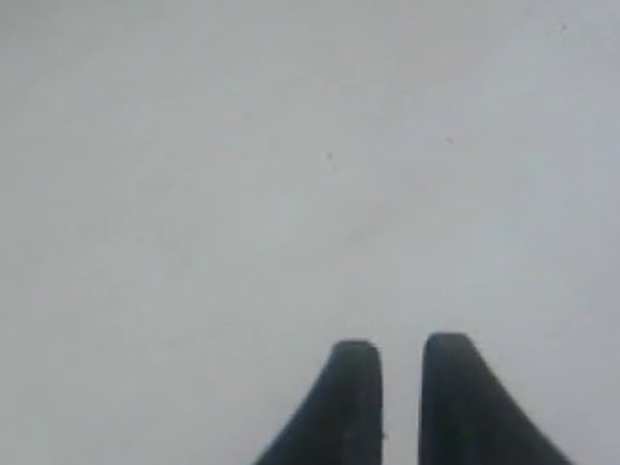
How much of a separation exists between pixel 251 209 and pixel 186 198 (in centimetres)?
3.1

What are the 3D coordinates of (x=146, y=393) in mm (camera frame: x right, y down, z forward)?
(-73, 73, 413)

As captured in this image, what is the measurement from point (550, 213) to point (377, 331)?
0.298ft

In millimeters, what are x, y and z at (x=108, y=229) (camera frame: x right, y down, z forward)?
(-92, -1, 421)

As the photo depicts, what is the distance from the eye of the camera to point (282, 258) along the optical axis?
0.402 m

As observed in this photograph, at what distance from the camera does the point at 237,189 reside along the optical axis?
40.8 cm

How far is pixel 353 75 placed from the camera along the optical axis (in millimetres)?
398

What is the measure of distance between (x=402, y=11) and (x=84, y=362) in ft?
0.701

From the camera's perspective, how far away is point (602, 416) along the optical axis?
1.200ft

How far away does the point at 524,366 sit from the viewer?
14.73 inches

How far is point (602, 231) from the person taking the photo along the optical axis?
37.0 cm

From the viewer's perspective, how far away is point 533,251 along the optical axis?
37.6 cm

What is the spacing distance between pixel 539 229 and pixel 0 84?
0.257 meters

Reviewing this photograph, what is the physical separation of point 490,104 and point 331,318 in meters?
0.117

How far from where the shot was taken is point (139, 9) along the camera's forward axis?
0.422 meters

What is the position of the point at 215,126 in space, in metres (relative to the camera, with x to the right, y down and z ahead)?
(-0.042, -0.048, 0.411)

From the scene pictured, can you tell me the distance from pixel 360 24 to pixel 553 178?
0.109 metres

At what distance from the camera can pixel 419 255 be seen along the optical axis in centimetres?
38.7
